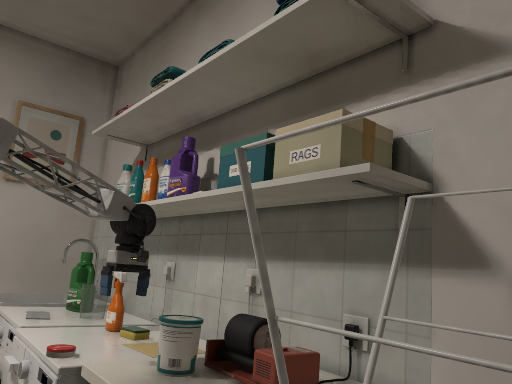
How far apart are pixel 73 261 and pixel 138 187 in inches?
43.34

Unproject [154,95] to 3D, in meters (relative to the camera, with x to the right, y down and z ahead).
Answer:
(-0.414, -0.393, 1.742)

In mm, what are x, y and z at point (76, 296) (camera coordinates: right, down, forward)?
(-859, 500, 2044)

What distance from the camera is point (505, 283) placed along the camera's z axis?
0.87m

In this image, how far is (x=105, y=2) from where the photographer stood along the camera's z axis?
2.42m

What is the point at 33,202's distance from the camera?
9.122 feet

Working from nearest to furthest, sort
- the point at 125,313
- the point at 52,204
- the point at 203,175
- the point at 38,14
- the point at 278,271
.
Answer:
the point at 278,271 → the point at 203,175 → the point at 125,313 → the point at 38,14 → the point at 52,204

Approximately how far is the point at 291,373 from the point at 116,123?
161.6cm

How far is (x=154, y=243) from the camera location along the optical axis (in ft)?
7.21

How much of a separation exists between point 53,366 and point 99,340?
336mm

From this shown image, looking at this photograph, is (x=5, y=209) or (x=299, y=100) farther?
(x=5, y=209)

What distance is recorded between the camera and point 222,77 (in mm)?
1518

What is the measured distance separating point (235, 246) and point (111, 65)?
2180mm

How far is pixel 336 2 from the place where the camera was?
104.8 cm

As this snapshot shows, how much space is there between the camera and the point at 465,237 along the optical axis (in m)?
0.95

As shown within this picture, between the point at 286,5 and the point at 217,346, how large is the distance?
3.213ft

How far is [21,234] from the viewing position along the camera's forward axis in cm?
272.1

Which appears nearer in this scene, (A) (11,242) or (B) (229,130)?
(B) (229,130)

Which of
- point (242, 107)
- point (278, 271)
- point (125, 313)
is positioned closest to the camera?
point (278, 271)

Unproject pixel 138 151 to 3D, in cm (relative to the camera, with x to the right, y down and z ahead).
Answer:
(-71.6, -24.7, 260.1)

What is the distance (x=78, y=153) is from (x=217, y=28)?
4.822 feet

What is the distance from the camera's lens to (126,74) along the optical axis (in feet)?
9.99

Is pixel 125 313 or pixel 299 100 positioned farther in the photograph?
pixel 125 313
